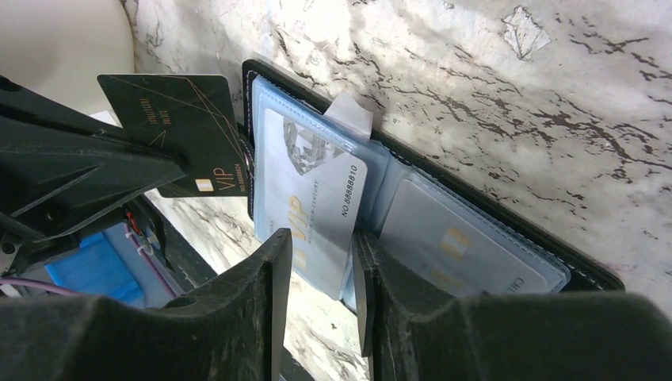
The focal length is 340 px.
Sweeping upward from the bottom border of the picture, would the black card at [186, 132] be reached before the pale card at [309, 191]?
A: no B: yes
A
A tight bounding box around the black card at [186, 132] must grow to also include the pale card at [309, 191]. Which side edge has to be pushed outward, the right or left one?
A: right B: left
A
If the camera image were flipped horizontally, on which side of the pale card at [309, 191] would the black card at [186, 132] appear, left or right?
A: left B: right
B
